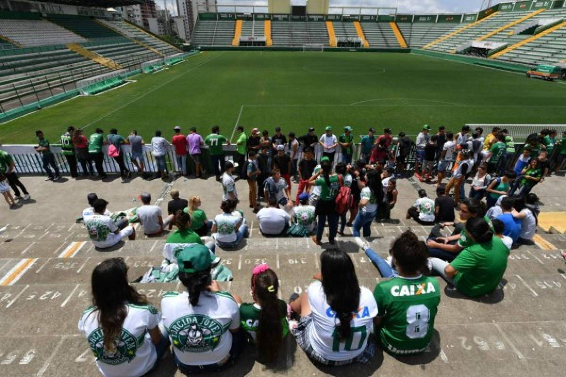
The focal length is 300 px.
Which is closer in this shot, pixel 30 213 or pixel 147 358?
pixel 147 358

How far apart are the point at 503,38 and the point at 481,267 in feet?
210

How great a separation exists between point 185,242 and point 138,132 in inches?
536

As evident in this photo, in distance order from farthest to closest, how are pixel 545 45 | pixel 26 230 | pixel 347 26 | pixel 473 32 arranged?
pixel 347 26
pixel 473 32
pixel 545 45
pixel 26 230

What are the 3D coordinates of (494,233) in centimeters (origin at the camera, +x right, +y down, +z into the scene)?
(333, 70, 470)

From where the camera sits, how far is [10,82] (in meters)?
24.3

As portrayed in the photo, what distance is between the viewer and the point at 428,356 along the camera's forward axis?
9.59ft

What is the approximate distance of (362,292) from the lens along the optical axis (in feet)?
9.14

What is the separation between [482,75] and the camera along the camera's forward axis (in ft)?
115

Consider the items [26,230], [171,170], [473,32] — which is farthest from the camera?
[473,32]

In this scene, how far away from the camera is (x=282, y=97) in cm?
2400

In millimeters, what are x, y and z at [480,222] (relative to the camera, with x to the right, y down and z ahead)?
(2322, 402, 3510)

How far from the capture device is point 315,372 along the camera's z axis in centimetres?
278

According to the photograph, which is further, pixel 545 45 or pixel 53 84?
pixel 545 45

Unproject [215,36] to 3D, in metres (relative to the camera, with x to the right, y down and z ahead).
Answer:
(-16.49, -37.18, 72.69)

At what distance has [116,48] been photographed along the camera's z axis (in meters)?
45.8

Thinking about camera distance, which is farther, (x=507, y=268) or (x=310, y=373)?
(x=507, y=268)

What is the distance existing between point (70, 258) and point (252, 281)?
13.0 ft

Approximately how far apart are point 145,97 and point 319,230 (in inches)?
908

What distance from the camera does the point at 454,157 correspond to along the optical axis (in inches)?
407

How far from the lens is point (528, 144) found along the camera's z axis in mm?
8859

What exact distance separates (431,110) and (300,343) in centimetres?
2152

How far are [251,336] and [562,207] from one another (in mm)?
10440
